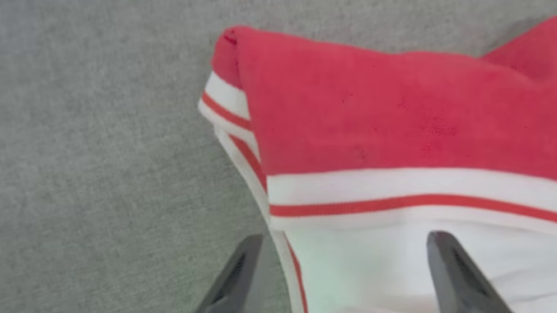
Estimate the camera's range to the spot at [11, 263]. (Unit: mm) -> 145 mm.
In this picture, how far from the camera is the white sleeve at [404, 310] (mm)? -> 126 mm.
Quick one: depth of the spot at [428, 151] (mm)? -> 128 mm.
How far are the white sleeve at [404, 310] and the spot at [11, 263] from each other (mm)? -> 131 mm.
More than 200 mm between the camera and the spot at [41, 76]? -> No.
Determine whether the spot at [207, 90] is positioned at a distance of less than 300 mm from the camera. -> Yes.
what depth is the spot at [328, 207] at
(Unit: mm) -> 126 mm.
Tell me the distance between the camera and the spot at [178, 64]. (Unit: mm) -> 149 mm.
